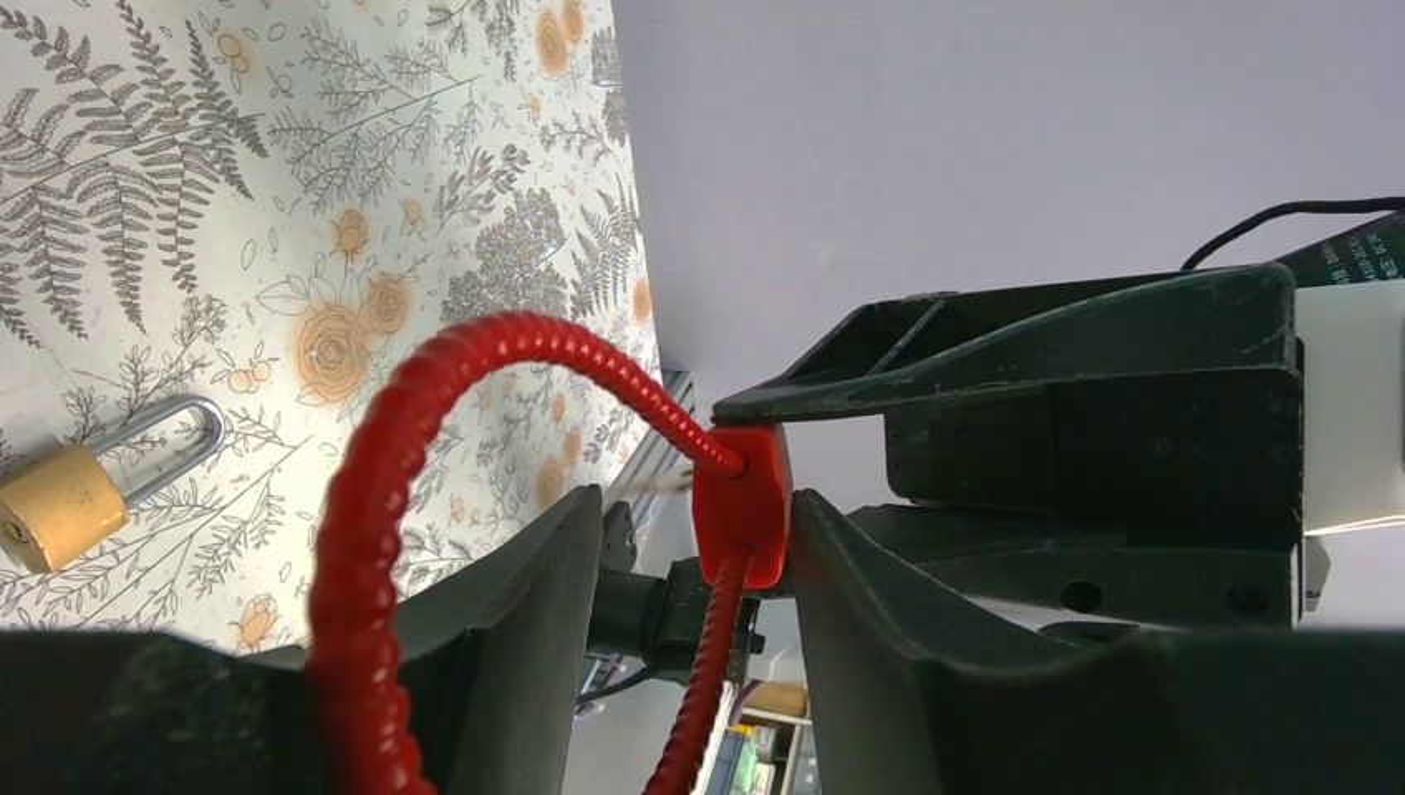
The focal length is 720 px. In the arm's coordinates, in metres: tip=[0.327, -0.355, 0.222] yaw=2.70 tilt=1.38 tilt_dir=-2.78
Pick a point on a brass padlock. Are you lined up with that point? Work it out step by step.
Brass padlock: at (65, 505)
Spot straight below the gripper: (695, 494)
Error right in the picture: about 0.006 m (measured in the arm's xy plane; from this camera angle, the point appears left of the landing spot)
Error up in the picture: about -0.017 m
Picture right, in the arm's axes = (cos(yaw), sin(yaw)) = (cos(2.70), sin(2.70)) = (-0.904, 0.427)
Picture up, in the arm's axes = (-sin(yaw), cos(yaw)) = (-0.427, -0.904)
Move = error right * picture right + error up * picture up = 0.006 * (-0.904, 0.427) + (-0.017) * (-0.427, -0.904) = (0.002, 0.018) m
New position = tip + move = (0.327, -0.355) + (0.002, 0.018) = (0.329, -0.337) m
Distance to move = sqrt(0.002^2 + 0.018^2) = 0.018 m
Lined up (within 0.02 m)? 0.018 < 0.02, so yes
